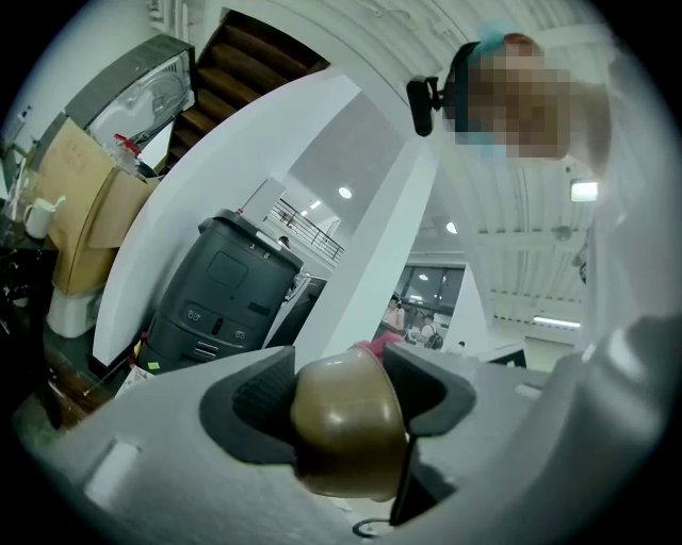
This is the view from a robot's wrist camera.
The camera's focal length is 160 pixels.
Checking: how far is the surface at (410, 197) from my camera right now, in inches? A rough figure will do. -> 31 in.
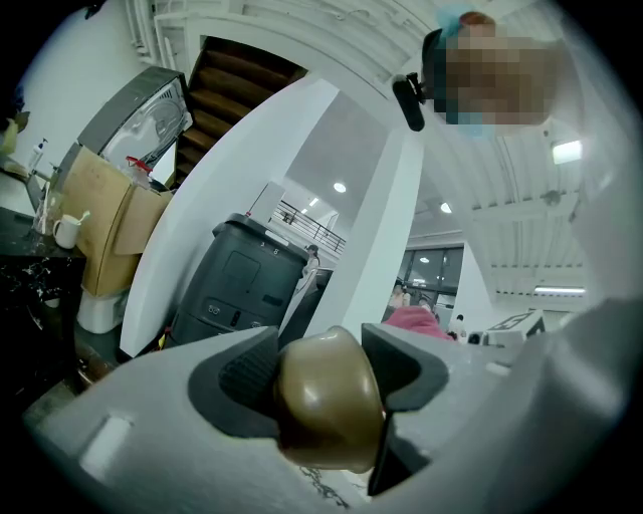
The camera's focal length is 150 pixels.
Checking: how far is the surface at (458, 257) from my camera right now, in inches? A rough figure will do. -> 176 in.
